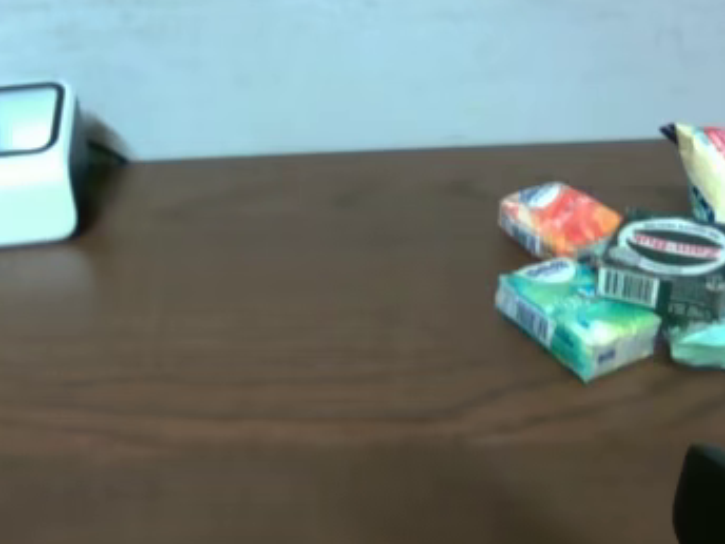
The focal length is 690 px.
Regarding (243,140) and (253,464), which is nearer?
(253,464)

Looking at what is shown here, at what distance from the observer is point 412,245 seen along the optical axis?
0.485m

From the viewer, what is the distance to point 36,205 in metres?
0.456

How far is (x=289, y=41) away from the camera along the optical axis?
1.797 feet

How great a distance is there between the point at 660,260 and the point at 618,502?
135mm

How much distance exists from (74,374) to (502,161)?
38.9cm

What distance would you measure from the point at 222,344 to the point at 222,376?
1.09 inches

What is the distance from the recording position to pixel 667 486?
1.026 feet

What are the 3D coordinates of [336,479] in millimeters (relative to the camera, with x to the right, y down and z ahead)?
(-13, 95, 314)

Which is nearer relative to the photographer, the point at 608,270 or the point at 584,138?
the point at 608,270

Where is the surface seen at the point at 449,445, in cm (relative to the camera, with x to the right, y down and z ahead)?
(4.1, 8.3, 33.1)

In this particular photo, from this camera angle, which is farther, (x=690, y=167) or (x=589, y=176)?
(x=589, y=176)

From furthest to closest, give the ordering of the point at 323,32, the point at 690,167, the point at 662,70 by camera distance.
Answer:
the point at 662,70 → the point at 323,32 → the point at 690,167

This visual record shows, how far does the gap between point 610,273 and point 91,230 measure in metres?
0.364

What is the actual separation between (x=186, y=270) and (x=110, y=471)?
17.2 centimetres

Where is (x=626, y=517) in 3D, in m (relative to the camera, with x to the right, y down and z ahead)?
(0.112, 0.105, 0.299)

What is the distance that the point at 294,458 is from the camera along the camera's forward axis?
32.4 centimetres

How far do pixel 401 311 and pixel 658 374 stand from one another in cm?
14.4

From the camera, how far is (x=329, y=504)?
302 millimetres

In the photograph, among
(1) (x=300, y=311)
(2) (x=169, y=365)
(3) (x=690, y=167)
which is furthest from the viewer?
(3) (x=690, y=167)

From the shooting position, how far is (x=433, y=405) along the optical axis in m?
0.353

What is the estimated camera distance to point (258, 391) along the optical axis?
1.187ft

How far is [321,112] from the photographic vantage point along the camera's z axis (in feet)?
1.924
